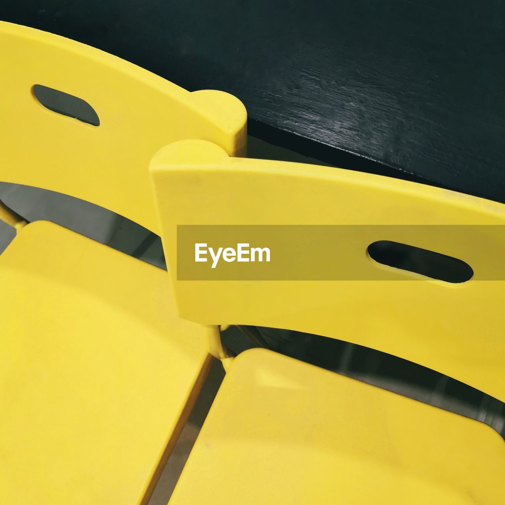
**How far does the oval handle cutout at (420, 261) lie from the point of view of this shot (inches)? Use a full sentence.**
The oval handle cutout at (420, 261) appears at a camera distance of 25.9 in.

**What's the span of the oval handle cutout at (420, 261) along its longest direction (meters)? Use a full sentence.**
In the real world, the longest dimension of the oval handle cutout at (420, 261) is about 0.087 m.

